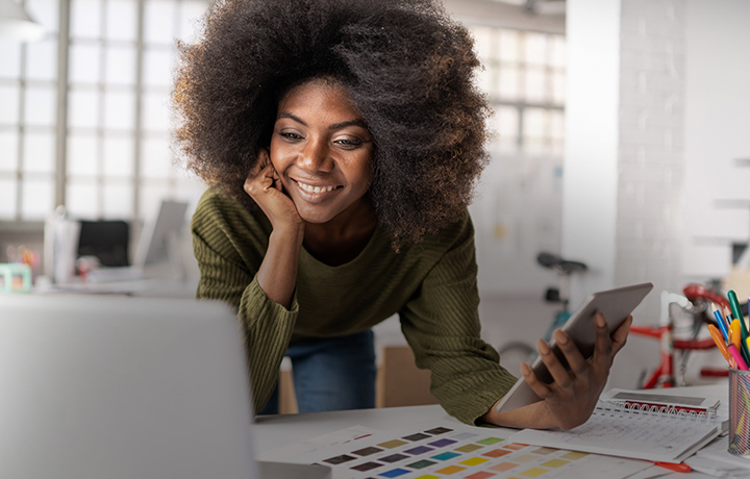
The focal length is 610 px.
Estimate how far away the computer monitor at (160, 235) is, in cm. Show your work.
Edges: (176, 201), (143, 266)
Actual size ≈ 38.5 cm
Size in the image = sqrt((176 - 143)^2 + (266 - 201)^2) = 73 px
Depth = focal length * actual size / size in the image = 610 * 38.5 / 73 = 321.7 cm
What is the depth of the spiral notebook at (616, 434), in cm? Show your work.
Edges: (509, 439), (720, 423)
Actual size ≈ 29.8 cm
Size in the image = sqrt((720 - 509)^2 + (439 - 423)^2) = 212 px
Depth = focal length * actual size / size in the image = 610 * 29.8 / 212 = 85.7 cm
